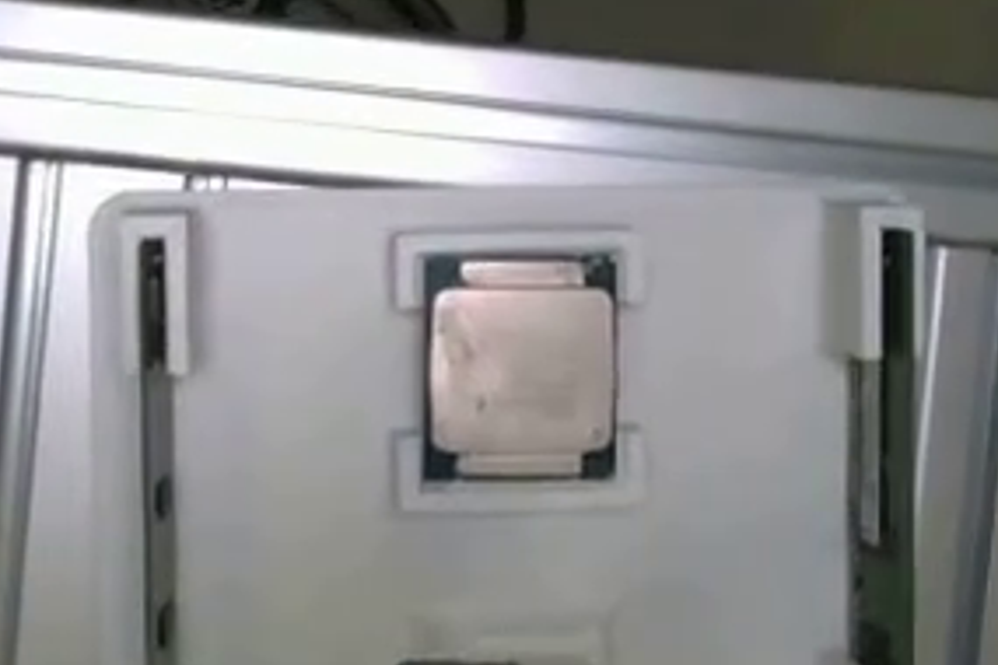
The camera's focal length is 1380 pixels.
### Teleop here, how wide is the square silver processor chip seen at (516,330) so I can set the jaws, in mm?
42

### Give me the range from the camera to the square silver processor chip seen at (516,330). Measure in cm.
31.4

